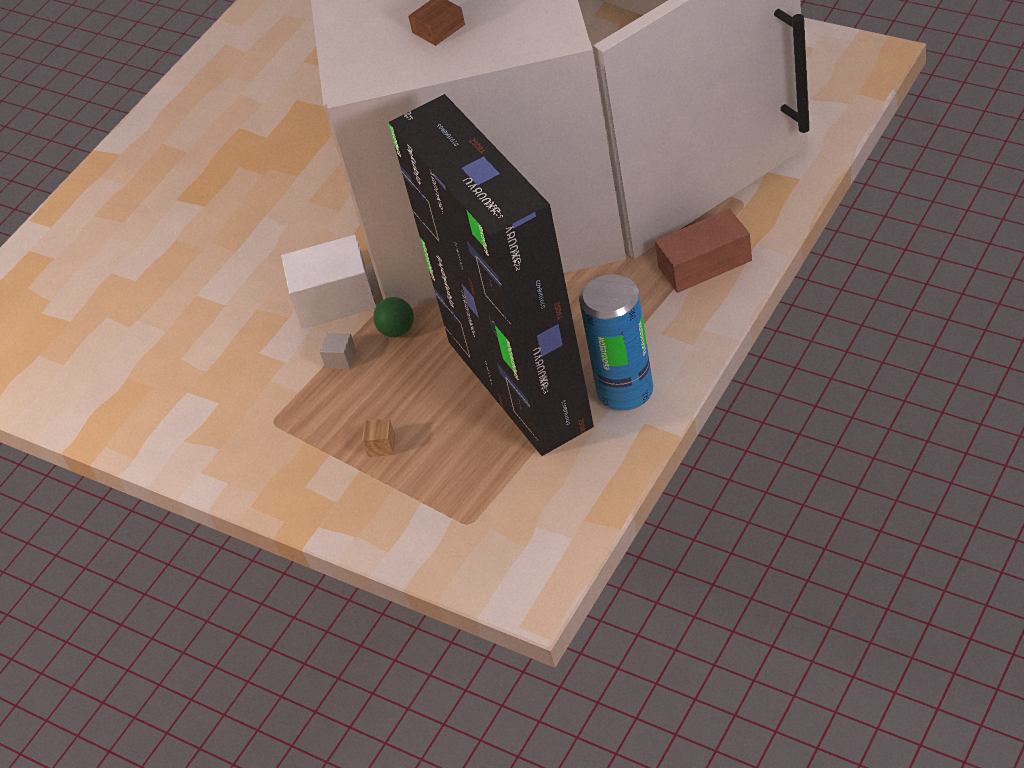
What's the depth of the box seen at (328, 281) in this frame? Measure in centimetres.
Roughly 179 centimetres.
Estimate the camera's range to the ball seen at (393, 317). Measure in centimetres.
Roughly 177 centimetres.
What's the z-distance of the block seen at (436, 20) from the camera? Measure in centimetres.
Roughly 165 centimetres.
What distance is there between the block seen at (436, 20) and the ball seen at (393, 317)? Measure in centimetres.
Roughly 29 centimetres.
Can you see whether the spot at pixel (379, 485) or the spot at pixel (858, 189) is farther from the camera?
The spot at pixel (858, 189).
Give an estimate of the distance between the box seen at (328, 281) and the spot at pixel (379, 485). Measure in centimetres.
Roughly 23 centimetres.
In this picture, how far from the camera is the spot at pixel (618, 220)? Measure in centimetres.
Roughly 178 centimetres.
What is the depth value of the spot at pixel (529, 756)? Measure in centimetres.
Roughly 222 centimetres.
